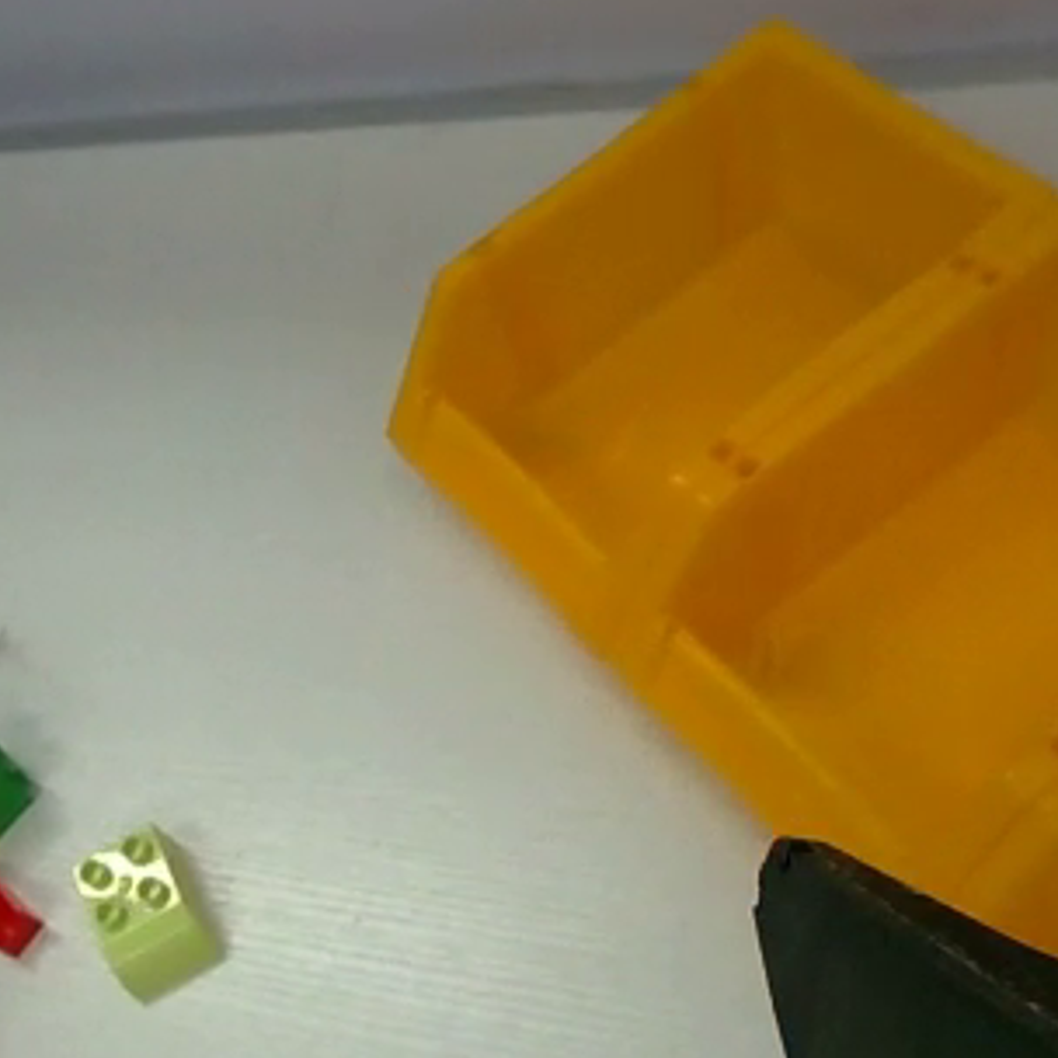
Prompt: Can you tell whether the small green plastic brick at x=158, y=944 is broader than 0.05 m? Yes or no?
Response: No.

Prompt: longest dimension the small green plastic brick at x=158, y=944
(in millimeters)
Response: Around 50 mm.

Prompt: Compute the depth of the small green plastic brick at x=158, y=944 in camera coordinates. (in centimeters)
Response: Around 43.7 cm.

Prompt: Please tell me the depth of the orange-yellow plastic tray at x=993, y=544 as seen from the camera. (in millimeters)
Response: Around 423 mm.

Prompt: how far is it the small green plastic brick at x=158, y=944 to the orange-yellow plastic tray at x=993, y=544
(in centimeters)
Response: Around 28.9 cm.

